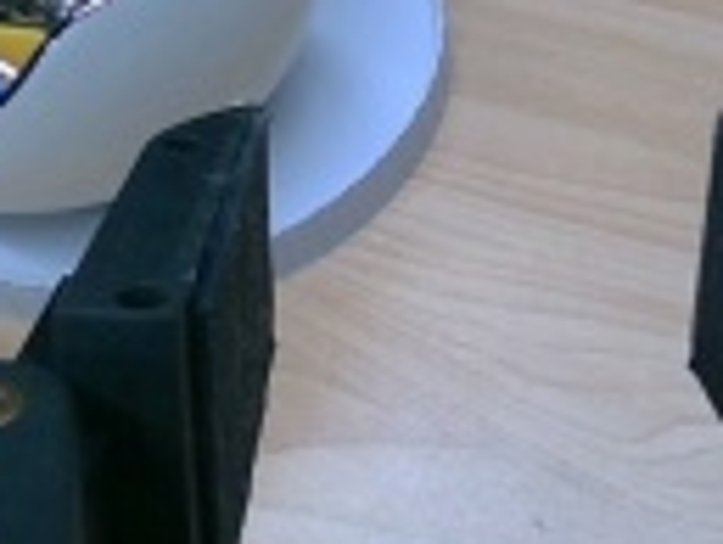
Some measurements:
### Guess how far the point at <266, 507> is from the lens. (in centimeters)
The camera is 26.6 centimeters from the point at <266, 507>.

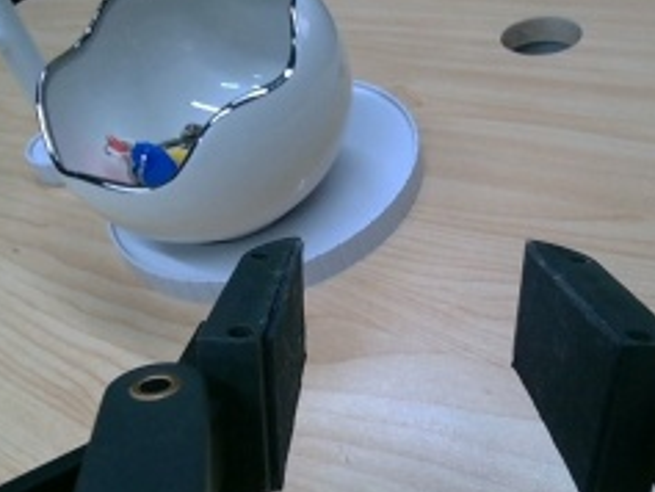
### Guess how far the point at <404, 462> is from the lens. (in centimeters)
The camera is 20.3 centimeters from the point at <404, 462>.

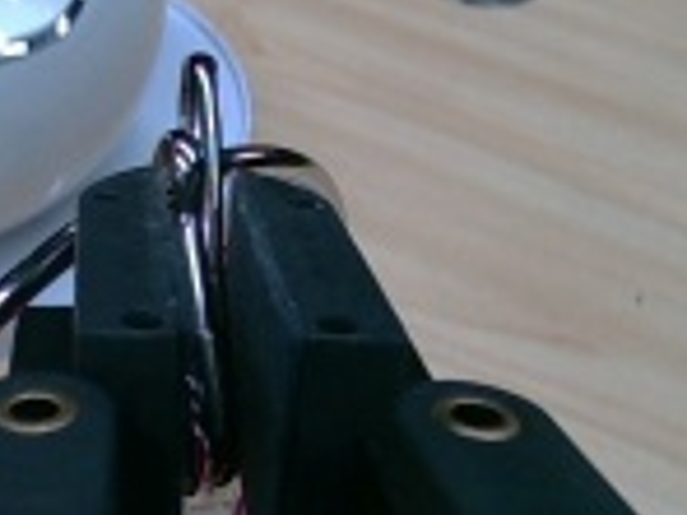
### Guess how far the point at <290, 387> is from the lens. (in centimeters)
The camera is 8.0 centimeters from the point at <290, 387>.

